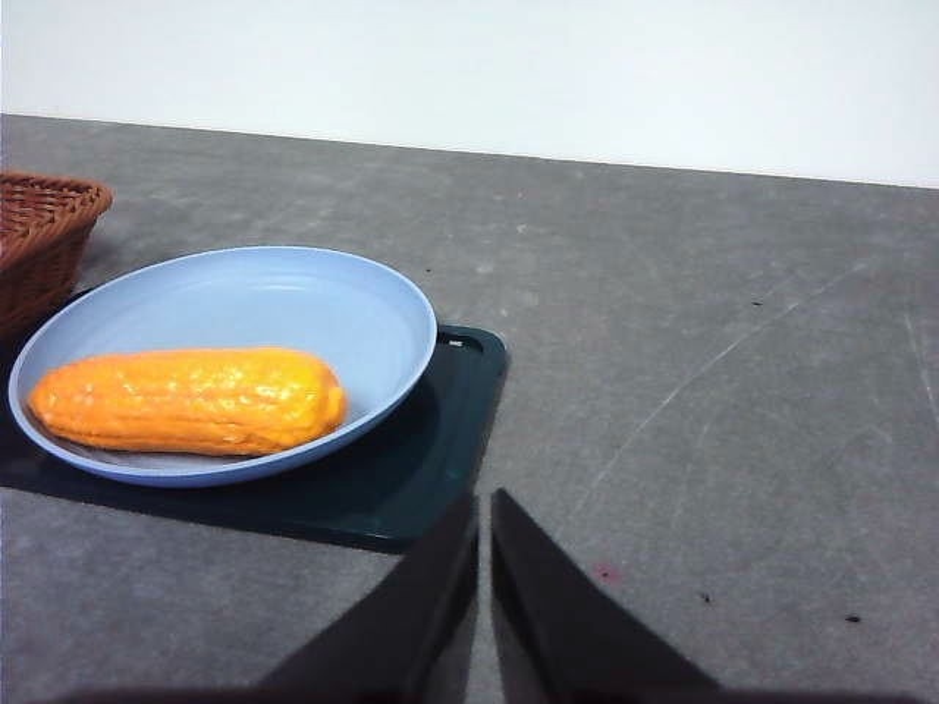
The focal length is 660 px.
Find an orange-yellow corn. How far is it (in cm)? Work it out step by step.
Pixel: (185, 401)
Endpoints: (27, 401), (346, 401)
Apparent size = 346 − 27 = 319 px
Physical size ≈ 13.8 cm
Distance from the camera = focal length × physical size ÷ apparent size = 660 × 13.8 ÷ 319 = 28.6 cm
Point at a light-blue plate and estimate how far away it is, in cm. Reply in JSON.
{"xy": [280, 301], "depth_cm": 41.0}
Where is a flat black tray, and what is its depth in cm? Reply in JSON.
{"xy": [427, 462], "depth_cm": 30.4}
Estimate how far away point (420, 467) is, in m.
0.302
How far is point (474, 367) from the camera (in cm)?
37.1
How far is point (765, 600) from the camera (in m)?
0.253
